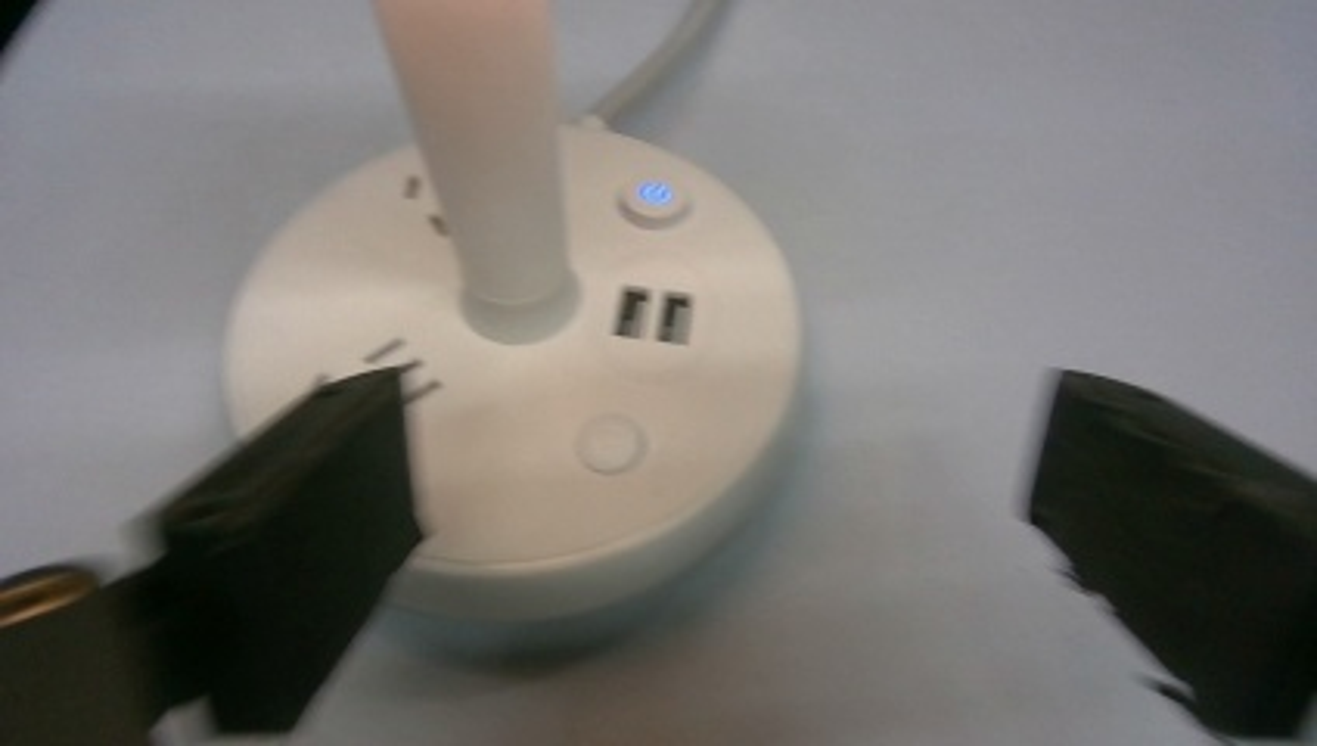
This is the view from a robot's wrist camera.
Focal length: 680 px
- What's the plain round button at (610, 446)'s width? [meters]
= 0.012
- Of the two, the blue lit power symbol at (653, 197) and the plain round button at (610, 446), which is closest to the camera?
= plain round button
- How far does the white stem at (489, 153) lie from the point of view of this shot? [meters]
= 0.101
- Between the blue lit power symbol at (653, 197) and the plain round button at (610, 446), what's the distance? [meters]
= 0.063
